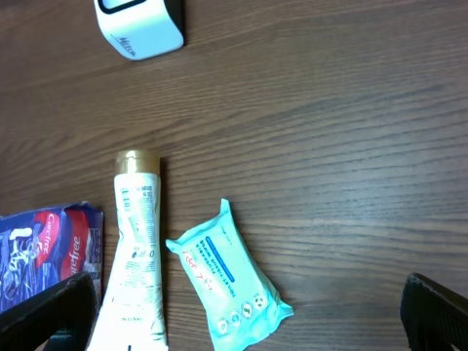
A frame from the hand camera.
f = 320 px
Suppose a caption reads 'the purple pack appears on the right side of the white scanner'. Is the caption in error?
[1] no
[2] yes
[2]
If the frame were rotated by two half-turns, where would the white scanner sit relative to the pale green printed packet at (x=246, y=308), left or right?
[1] left
[2] right
[1]
Starting at the white tube in the picture, which horizontal direction leads toward the purple pack, left or right?
[1] left
[2] right
[1]
As a shutter curtain closes across the frame starting from the right, which is hidden last, the pale green printed packet at (x=246, y=308) or the white tube?
[1] the white tube
[2] the pale green printed packet
[1]
With a gradient filter shading the upper part of the frame, which of the white tube or the purple pack receives heavier shading?
[1] the white tube
[2] the purple pack
[2]
If a banner gradually covered the image from the top down, which of the white scanner or the purple pack would be hidden first?
[1] the white scanner
[2] the purple pack
[1]
